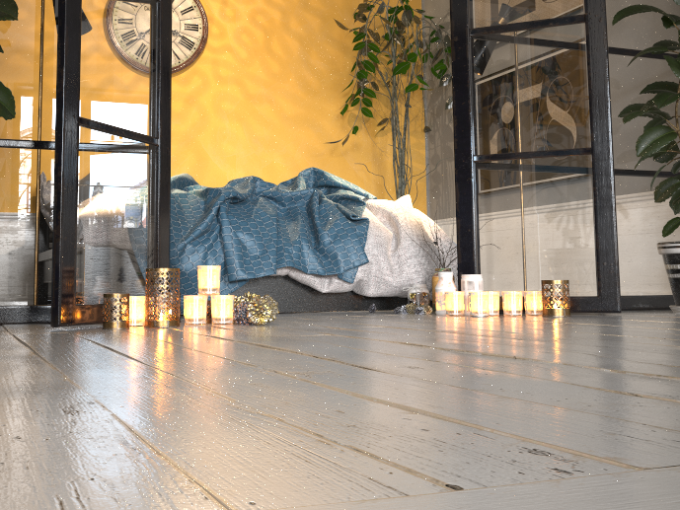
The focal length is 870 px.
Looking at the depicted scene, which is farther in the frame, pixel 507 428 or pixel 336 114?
pixel 336 114

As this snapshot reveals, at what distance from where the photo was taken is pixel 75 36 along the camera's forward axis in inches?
106

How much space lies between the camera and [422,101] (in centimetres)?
677

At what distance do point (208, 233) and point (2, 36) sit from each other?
3.89ft

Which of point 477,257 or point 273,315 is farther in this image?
point 477,257

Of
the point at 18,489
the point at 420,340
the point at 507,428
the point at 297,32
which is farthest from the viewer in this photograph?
the point at 297,32

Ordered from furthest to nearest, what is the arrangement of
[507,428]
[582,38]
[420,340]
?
1. [582,38]
2. [420,340]
3. [507,428]

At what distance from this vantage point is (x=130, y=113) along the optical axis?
9.87 ft

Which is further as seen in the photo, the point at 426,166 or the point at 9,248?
the point at 426,166

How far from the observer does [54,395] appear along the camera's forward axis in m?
1.09

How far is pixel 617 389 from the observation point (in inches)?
46.5

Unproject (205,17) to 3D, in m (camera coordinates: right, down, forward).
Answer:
(-0.95, -1.68, 6.02)

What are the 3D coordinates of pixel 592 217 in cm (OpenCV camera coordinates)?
(101, -15, 357)

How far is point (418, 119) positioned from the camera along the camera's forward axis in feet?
22.1

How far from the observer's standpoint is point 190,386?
3.98 feet

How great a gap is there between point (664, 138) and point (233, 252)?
1.82m

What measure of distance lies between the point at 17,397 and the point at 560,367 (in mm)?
843

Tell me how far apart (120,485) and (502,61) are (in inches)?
132

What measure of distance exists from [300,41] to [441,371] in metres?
5.28

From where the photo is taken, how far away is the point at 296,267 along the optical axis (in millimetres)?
3796

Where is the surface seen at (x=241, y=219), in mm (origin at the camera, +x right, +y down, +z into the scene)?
(-435, -156, 3826)

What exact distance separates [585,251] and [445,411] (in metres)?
2.76

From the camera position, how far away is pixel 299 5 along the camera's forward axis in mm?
6369
